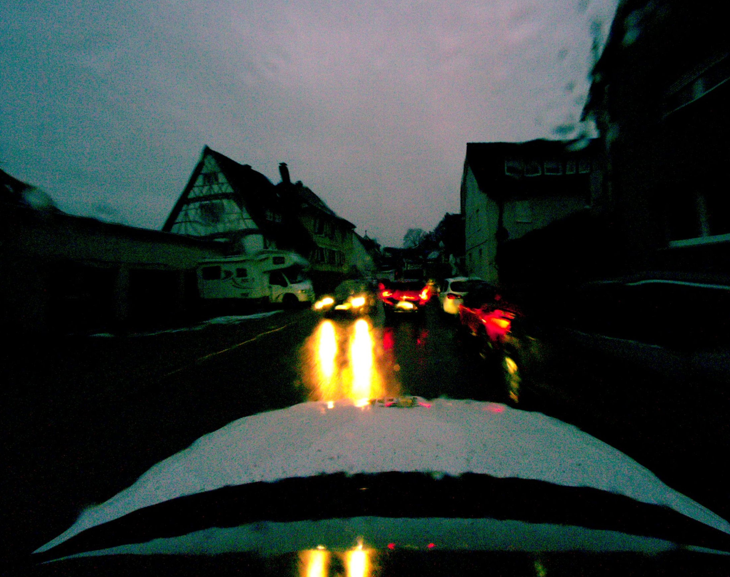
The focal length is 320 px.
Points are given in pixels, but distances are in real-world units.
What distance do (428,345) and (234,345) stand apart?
4508mm

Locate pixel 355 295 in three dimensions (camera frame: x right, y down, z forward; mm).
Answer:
(-388, 284, 13452)

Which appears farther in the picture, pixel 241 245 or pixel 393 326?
pixel 241 245

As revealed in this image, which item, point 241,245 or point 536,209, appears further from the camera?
point 241,245

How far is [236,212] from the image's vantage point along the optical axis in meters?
23.3

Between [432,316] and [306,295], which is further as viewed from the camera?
[306,295]

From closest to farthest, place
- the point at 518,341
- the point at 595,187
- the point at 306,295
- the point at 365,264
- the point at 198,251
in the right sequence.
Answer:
the point at 518,341
the point at 595,187
the point at 306,295
the point at 198,251
the point at 365,264

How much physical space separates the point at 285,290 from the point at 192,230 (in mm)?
12142

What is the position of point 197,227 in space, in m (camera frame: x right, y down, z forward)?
(-11.92, -4.35, 23.95)

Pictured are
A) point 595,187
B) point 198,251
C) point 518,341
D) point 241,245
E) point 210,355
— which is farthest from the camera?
point 241,245

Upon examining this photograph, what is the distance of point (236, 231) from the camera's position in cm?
2315

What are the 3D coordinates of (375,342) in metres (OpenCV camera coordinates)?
(0.28, 1.25, 7.72)

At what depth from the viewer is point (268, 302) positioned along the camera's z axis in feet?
54.8

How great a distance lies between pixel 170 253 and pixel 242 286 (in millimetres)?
3713

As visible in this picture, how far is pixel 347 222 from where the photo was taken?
36743 millimetres

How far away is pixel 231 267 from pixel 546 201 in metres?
18.4

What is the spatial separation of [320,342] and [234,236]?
18.1 m

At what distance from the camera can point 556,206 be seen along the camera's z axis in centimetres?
1866

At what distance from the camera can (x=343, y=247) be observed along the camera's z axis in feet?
121

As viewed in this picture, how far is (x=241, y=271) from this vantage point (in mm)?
16920

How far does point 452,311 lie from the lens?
10.6m

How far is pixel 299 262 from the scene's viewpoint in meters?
17.0

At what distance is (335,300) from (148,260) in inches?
347
